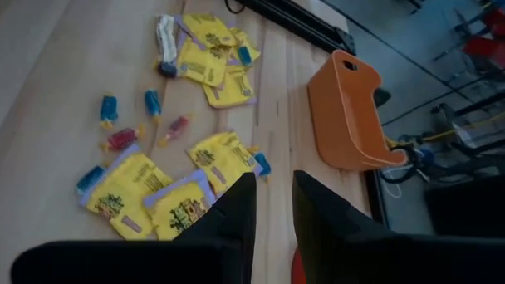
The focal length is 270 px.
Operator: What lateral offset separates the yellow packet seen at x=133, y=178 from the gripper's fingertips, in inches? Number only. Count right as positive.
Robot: -4.8
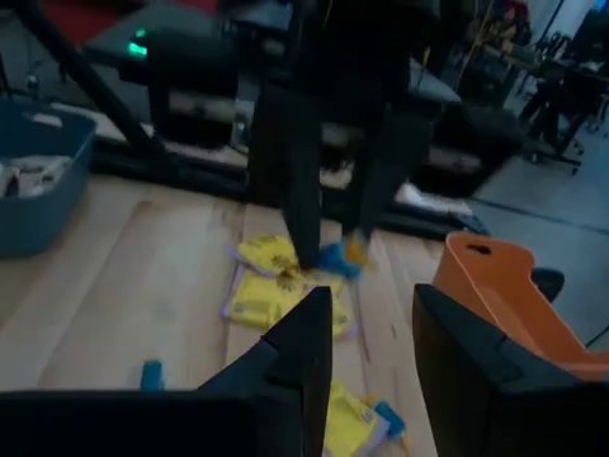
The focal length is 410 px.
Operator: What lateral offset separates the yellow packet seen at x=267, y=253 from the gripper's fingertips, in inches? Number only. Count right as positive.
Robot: -3.1
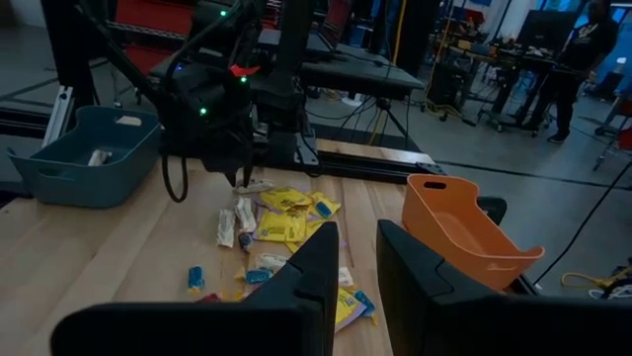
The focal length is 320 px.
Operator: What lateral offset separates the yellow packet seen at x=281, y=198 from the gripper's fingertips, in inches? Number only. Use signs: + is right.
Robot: -2.9
